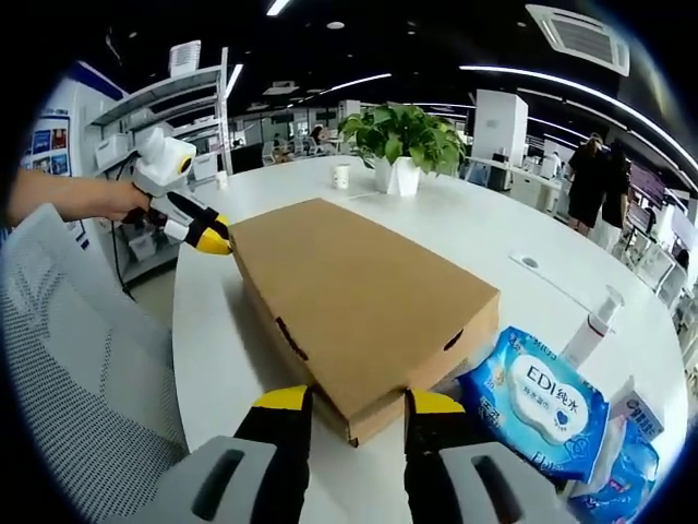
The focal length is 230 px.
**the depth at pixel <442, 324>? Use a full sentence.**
The image puts pixel <442, 324> at a depth of 13.1 centimeters.

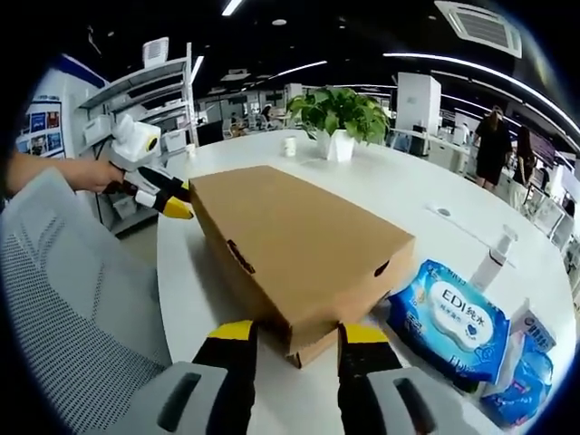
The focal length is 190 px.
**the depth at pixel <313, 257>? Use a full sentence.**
The image puts pixel <313, 257> at a depth of 13.6 centimeters.

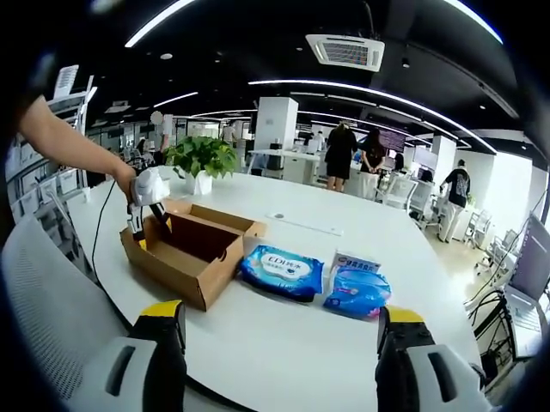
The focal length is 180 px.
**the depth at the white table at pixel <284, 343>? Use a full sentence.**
The image puts the white table at pixel <284, 343> at a depth of 25.5 centimeters.

